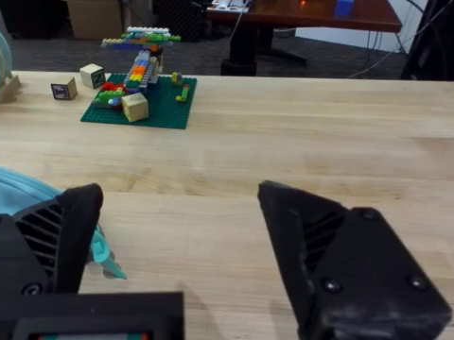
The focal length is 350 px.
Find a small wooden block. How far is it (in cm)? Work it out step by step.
Position in the image: (134, 103)
Opposite edges: (132, 95), (138, 119)
Size in pixels = √((138 − 132)² + (119 − 95)²) = 25 px
Physical size ≈ 3.5 cm
Distance from the camera = focal length × physical size / size in pixels = 350 × 3.5 / 25 = 49.0 cm
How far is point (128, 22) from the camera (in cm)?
311.8
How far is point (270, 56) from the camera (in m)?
2.75
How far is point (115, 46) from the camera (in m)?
0.54
